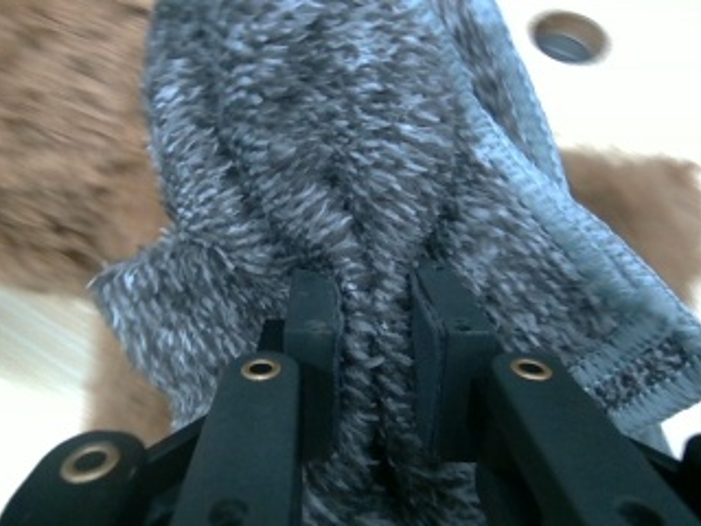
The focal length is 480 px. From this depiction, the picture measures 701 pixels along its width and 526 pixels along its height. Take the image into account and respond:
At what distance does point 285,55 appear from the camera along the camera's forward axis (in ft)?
0.300

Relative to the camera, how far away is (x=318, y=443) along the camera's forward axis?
76 millimetres

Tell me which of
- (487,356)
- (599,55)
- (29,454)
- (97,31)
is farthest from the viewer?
(599,55)

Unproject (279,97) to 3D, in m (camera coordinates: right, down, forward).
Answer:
(-0.014, -0.032, 0.091)

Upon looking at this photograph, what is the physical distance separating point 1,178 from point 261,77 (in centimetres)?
9.5

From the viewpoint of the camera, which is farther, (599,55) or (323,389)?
(599,55)

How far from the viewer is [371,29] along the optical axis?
0.090 m

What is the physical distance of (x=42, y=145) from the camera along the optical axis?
0.431 ft

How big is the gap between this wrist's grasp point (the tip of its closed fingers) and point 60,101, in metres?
0.101

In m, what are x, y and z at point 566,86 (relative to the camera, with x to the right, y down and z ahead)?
(0.130, -0.106, 0.292)

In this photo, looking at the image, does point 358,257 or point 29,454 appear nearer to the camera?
point 358,257

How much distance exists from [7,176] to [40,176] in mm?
10

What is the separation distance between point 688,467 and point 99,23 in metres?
0.160

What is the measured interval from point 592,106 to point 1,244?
11.90 inches

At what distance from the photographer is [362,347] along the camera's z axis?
0.276 feet

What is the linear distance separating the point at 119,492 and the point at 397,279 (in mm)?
55

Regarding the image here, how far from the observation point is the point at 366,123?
0.089m

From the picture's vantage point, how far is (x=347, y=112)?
8.9 centimetres

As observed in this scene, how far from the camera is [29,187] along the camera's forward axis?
0.134m

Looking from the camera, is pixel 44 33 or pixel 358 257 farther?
pixel 44 33

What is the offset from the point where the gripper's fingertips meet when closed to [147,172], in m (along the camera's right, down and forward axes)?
(-0.058, -0.031, 0.014)

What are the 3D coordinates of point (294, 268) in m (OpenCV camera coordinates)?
(-0.011, 0.001, 0.089)

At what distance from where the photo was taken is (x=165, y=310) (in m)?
0.088

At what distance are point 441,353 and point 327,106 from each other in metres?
0.050

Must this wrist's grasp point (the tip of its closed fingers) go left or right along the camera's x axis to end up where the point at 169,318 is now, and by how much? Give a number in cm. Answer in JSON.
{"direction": "left", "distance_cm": 3.7}

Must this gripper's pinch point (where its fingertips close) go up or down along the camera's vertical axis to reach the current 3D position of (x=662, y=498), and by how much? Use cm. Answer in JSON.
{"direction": "down", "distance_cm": 1.7}

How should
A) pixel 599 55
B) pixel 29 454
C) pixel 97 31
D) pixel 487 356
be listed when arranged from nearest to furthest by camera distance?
pixel 487 356
pixel 97 31
pixel 29 454
pixel 599 55
